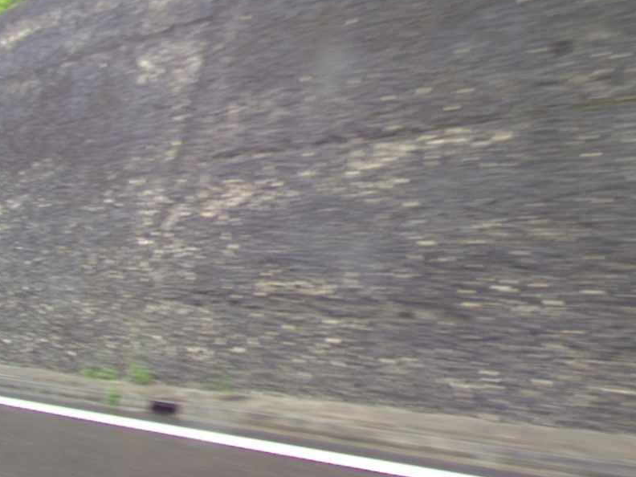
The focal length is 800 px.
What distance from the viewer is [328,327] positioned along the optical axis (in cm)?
855

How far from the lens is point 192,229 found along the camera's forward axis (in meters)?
10.4

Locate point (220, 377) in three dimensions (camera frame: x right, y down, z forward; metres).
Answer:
(-1.14, 1.59, 9.25)

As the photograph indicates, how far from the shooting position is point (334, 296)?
8.60 m

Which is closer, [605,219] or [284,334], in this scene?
[605,219]

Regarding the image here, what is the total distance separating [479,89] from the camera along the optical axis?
8.26 metres

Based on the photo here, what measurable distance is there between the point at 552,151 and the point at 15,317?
8.75 metres

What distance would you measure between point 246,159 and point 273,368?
2821 mm

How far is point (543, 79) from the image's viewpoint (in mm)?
7879

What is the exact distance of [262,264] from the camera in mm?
9448

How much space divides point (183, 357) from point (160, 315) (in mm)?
799

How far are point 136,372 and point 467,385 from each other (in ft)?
15.2

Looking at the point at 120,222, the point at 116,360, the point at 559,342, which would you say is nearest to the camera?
the point at 559,342

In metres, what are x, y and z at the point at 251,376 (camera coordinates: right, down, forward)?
(-0.75, 1.51, 8.98)

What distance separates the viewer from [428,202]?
8246mm

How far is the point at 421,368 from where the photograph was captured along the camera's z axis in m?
7.72

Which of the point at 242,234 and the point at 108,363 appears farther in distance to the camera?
the point at 108,363

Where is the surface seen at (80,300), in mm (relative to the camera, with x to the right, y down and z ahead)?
(-3455, 886, 11480)

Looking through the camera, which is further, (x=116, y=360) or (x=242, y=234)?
(x=116, y=360)

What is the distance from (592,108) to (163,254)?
566 centimetres

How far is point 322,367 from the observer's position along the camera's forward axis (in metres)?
8.42

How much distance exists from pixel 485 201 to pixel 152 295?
4707mm

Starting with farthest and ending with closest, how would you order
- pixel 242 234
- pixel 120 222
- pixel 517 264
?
1. pixel 120 222
2. pixel 242 234
3. pixel 517 264
